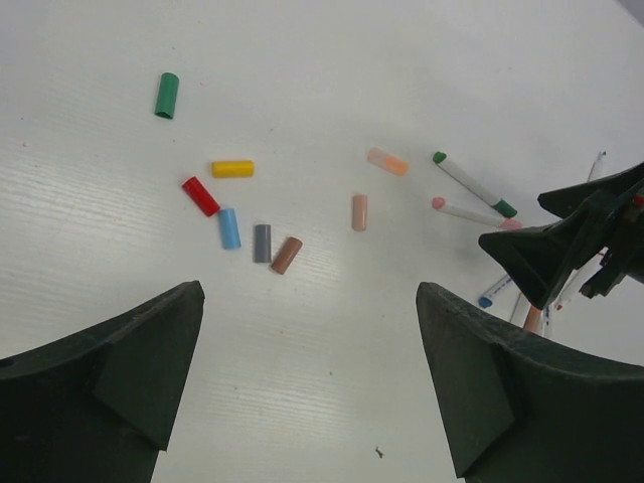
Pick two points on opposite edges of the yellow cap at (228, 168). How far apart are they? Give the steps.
True span ≈ 3.1 cm
Edge pixels: (212, 169), (253, 168)
Span in the image = √((253 − 212)² + (169 − 168)²) = 41 px
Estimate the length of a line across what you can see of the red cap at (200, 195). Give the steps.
True span ≈ 3.0 cm
Edge pixels: (187, 180), (214, 212)
Span in the image = √((214 − 187)² + (212 − 180)²) = 42 px
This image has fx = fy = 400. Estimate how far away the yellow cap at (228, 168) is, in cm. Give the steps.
Depth = focal length × true span / span in the image = 400 × 3.1 / 41 = 30.2 cm
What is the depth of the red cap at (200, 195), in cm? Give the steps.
Depth = focal length × true span / span in the image = 400 × 3.0 / 42 = 28.6 cm
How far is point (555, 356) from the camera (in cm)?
7.7
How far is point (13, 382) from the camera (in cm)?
6.1
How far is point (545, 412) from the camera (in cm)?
6.5
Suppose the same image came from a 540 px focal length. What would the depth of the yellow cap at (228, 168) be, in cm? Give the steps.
Depth = focal length × true span / span in the image = 540 × 3.1 / 41 = 40.8 cm
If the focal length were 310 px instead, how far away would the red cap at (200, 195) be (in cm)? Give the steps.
Depth = focal length × true span / span in the image = 310 × 3.0 / 42 = 22.1 cm
